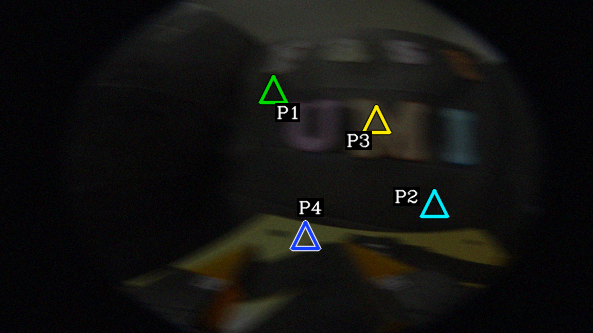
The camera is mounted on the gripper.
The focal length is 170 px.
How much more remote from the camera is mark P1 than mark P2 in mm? Something like 377 mm.
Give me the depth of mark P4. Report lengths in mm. The depth is 524 mm.
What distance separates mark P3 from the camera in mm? Around 617 mm.
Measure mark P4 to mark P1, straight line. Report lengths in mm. About 903 mm, straight-line.
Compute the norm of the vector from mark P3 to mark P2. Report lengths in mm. I get 511 mm.
